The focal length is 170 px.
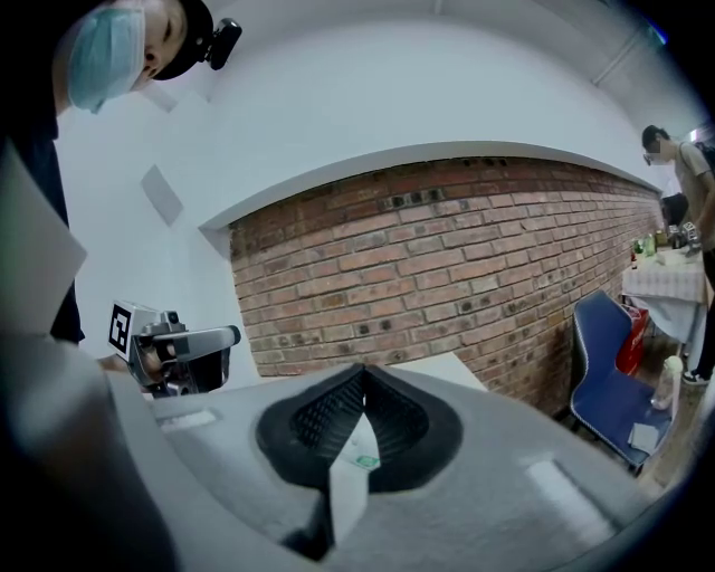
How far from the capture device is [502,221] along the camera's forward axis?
20.63 inches

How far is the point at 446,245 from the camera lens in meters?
0.55

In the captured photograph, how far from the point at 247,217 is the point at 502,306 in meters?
1.10

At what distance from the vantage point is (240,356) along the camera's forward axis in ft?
1.92

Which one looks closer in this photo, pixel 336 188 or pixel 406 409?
pixel 406 409

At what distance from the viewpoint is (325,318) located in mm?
597

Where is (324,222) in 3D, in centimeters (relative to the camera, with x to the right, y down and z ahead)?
(-13.4, -21.7, 59.9)

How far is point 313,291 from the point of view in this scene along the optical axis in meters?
0.60

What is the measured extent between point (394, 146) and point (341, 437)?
60.4cm

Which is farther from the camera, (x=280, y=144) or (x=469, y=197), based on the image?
(x=469, y=197)

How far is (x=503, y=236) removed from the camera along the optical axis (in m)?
0.52

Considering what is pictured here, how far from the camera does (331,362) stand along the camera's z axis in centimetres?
59.5

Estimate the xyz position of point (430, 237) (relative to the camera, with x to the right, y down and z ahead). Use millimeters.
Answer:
(244, -154, 556)

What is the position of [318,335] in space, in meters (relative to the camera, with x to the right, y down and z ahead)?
(-0.155, 0.201, 0.600)

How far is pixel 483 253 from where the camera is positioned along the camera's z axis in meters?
0.53

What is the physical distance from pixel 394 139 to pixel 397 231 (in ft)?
0.98

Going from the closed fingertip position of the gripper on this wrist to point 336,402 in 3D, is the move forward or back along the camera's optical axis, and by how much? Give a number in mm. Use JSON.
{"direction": "back", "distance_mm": 35}

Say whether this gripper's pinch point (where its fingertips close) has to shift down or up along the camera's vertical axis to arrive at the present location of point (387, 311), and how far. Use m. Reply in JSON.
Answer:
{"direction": "down", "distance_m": 0.049}

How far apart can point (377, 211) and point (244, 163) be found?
1.732 feet

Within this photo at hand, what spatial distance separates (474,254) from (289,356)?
0.80 m

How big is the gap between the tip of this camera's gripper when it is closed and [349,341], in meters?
0.51

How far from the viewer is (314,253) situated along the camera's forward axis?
0.60 metres

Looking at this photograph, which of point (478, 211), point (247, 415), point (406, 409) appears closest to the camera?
point (247, 415)

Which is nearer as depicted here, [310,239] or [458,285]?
[458,285]

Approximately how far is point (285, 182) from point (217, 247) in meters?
0.43

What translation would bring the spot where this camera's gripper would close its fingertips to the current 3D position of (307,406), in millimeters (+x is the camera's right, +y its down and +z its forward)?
(-13, -5, -52)

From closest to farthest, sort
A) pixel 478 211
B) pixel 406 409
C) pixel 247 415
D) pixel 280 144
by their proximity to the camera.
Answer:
pixel 247 415 < pixel 406 409 < pixel 280 144 < pixel 478 211
